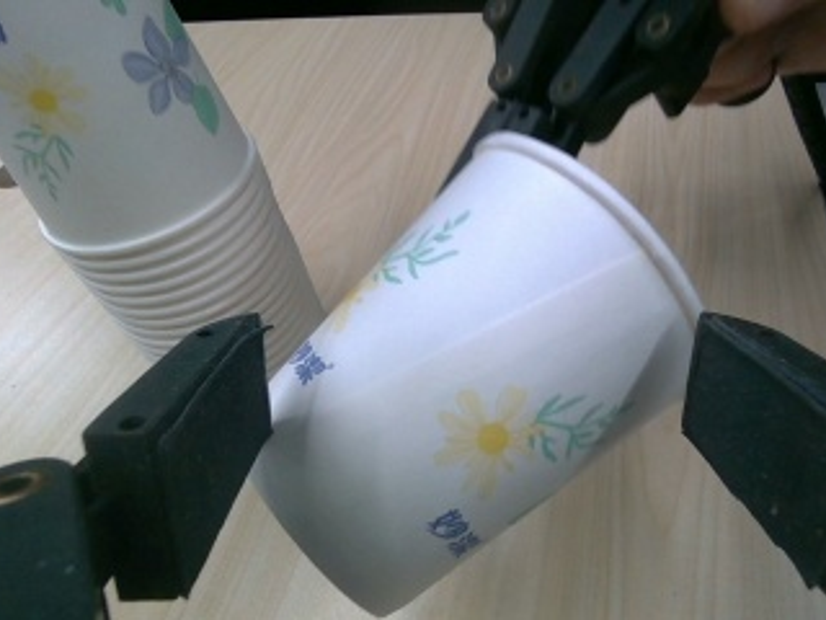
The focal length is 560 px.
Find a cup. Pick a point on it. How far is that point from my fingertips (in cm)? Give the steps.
Where the fingertips would meet: pixel (471, 347), depth ≈ 11.4 cm
Cup: pixel (496, 355), depth ≈ 8.7 cm
Forward = object depth - fingertip depth = 8.7 - 11.4 = -2.7 cm
Right of the fingertips ≈ 0.2 cm
Down from the fingertips ≈ 0.0 cm
Distance = sqrt(forward^2 + right^2 + down^2) = sqrt((-2.7)^2 + 0.2^2 + 0.0^2) = 2.7 cm
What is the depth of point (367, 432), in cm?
9.0
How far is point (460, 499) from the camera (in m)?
0.106
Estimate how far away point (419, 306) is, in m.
0.094
